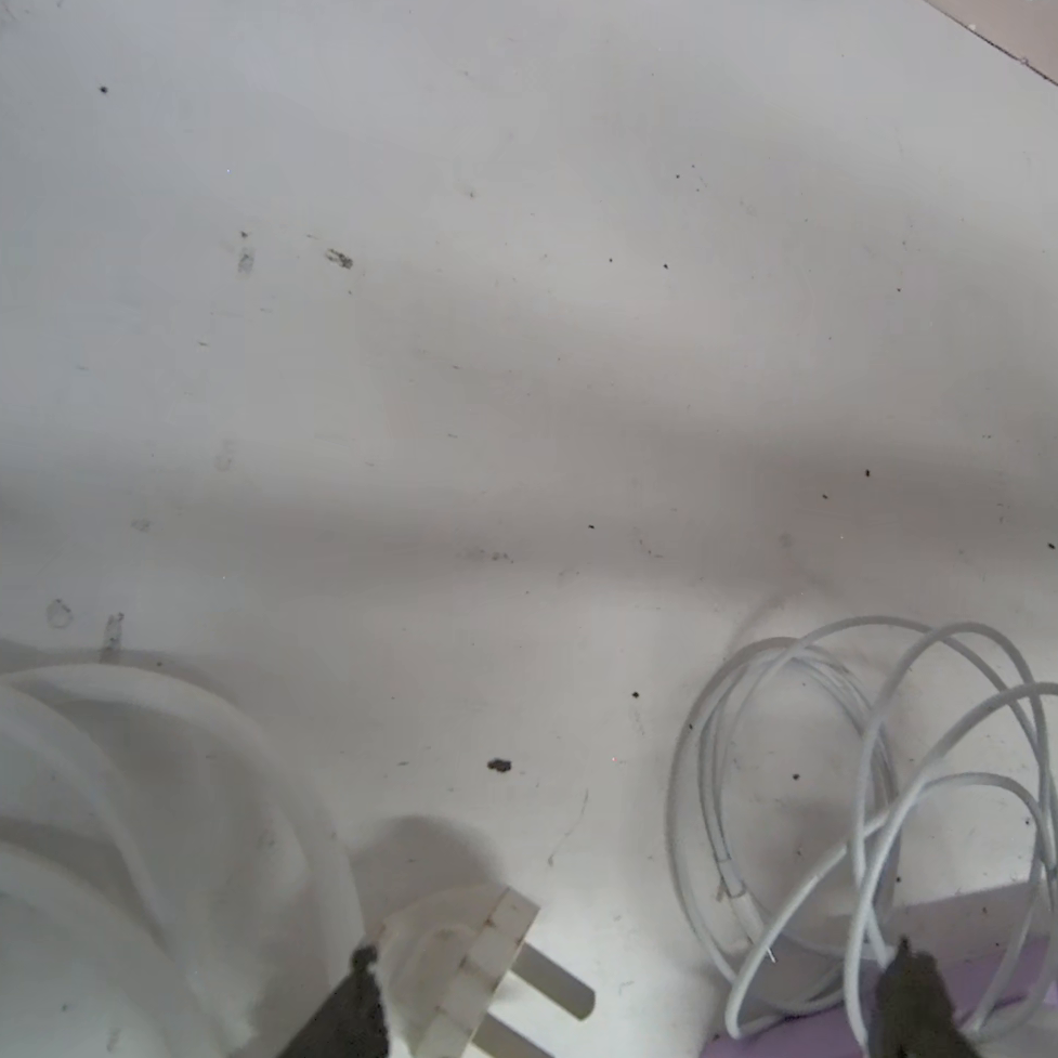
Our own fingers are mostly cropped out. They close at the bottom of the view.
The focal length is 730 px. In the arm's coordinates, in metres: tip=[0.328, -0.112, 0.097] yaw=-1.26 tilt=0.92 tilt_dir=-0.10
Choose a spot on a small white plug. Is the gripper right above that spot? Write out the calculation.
Small white plug: at (448, 939)
Where the gripper would land: (441, 954)
Error right in the picture ≈ 0.001 m
Error up in the picture ≈ 0.003 m
Picture right, in the arm's axes = (cos(yaw), sin(yaw)) = (cos(-1.26), sin(-1.26)) = (0.306, -0.952)
Picture up, in the arm's axes = (-sin(yaw), cos(yaw)) = (0.952, 0.306)
Move = error right · picture right + error up · picture up = 0.001 · (0.306, -0.952) + 0.003 · (0.952, 0.306) = (0.003, 0.000) m
New position = tip + move = (0.328, -0.112) + (0.003, 0.000) = (0.331, -0.112) m
Distance to move = √(0.003² + 0.000²) = 0.003 m
Lined up (within 0.02 m)? 0.003 < 0.02, so yes
